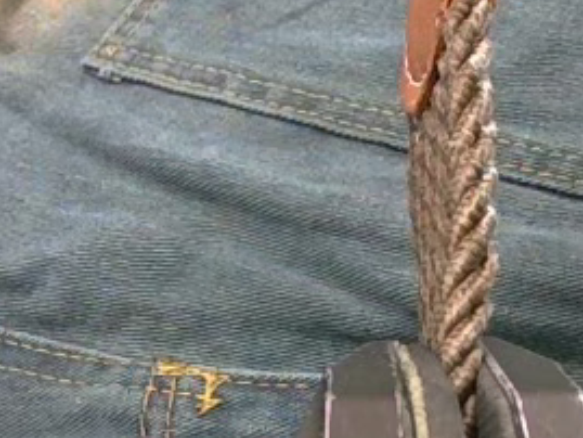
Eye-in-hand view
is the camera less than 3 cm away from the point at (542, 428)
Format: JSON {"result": false}
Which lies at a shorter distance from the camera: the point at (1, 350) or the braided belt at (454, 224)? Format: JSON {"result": "braided belt at (454, 224)"}
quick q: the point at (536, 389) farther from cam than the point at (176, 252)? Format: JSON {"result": false}
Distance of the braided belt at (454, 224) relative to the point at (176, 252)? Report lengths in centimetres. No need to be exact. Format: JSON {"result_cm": 13}
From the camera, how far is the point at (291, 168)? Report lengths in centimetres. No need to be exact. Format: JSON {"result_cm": 22}
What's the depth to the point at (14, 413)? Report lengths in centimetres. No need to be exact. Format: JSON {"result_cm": 19}
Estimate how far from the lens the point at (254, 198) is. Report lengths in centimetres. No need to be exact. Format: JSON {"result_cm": 22}
